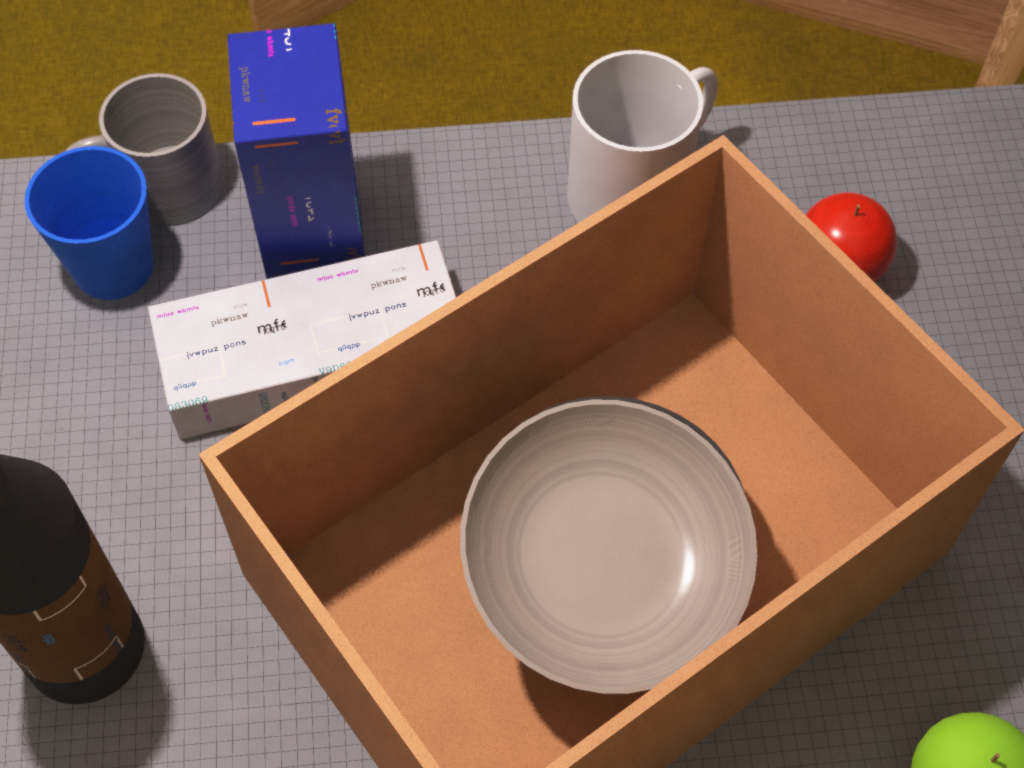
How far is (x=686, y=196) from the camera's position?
3.239 feet

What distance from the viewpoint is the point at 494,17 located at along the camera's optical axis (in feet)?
6.818

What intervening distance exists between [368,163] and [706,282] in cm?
27.7

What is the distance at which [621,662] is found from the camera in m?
0.908

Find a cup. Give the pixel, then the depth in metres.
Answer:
[93, 209], 1.110 metres

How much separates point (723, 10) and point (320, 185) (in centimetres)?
120.4

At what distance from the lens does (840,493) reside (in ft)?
3.391

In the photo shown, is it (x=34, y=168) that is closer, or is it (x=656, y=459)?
(x=656, y=459)

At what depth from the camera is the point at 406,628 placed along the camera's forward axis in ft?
3.229

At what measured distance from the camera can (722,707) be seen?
36.04 inches

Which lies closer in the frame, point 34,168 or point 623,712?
point 623,712

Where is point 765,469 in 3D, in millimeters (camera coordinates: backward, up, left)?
(-1042, -57, -170)

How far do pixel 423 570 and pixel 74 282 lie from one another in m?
0.342

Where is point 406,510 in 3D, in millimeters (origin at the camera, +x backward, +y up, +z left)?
(-1025, -84, 70)

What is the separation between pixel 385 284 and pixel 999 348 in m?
0.434

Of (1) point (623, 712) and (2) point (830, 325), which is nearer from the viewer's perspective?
(1) point (623, 712)

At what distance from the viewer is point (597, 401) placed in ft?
3.074

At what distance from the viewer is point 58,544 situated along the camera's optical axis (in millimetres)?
808

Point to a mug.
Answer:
(159, 127)
